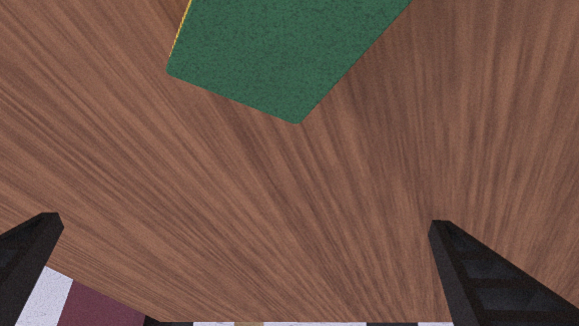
The sponge @ x=283, y=35 — depth?
0.158 meters
The spot at pixel x=543, y=21 — depth?
0.182 meters
The spot at pixel x=189, y=101 — depth?
0.239 meters
The spot at pixel x=352, y=62 — depth?
0.168 meters
The spot at pixel x=363, y=320 — depth?
0.609 meters
The spot at pixel x=341, y=295 — depth?
0.519 meters
